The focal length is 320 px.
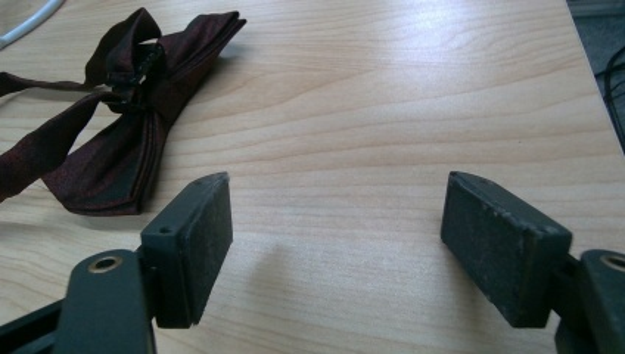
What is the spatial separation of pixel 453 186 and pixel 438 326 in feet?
0.145

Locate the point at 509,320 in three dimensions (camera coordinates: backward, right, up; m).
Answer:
(-0.068, 0.042, -0.031)

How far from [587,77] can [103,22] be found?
11.44 inches

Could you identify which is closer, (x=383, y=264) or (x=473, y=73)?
(x=383, y=264)

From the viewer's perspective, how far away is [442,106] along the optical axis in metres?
0.135

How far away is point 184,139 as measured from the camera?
0.154m

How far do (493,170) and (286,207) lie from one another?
7.8 centimetres

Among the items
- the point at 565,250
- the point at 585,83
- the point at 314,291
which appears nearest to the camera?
the point at 565,250

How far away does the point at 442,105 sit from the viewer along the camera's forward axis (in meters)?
0.135

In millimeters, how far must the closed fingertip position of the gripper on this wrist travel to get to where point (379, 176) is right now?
22

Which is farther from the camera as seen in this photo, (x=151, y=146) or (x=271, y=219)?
(x=151, y=146)

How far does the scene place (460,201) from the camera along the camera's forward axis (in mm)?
83

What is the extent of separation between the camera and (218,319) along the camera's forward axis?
0.109 metres

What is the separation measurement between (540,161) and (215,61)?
163mm

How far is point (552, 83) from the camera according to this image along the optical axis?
131 millimetres

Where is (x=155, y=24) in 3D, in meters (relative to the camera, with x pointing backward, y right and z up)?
(-0.162, -0.079, 0.077)

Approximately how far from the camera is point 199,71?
16.5 cm

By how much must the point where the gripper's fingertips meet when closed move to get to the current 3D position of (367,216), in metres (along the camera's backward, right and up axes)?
(-0.005, 0.012, -0.008)

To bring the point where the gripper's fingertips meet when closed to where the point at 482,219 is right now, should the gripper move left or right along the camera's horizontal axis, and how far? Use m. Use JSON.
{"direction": "right", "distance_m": 0.031}

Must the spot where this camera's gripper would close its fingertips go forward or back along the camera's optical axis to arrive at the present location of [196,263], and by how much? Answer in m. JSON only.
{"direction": "back", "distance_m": 0.041}

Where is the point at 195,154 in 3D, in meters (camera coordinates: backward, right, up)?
(-0.148, -0.054, 0.010)

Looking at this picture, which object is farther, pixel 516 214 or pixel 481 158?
pixel 481 158

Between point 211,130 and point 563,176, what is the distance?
14.5 cm

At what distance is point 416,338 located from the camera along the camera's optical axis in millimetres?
96

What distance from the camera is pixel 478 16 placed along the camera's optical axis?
0.158 metres

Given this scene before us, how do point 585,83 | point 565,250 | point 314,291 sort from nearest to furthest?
1. point 565,250
2. point 314,291
3. point 585,83

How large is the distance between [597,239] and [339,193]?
8.4 centimetres
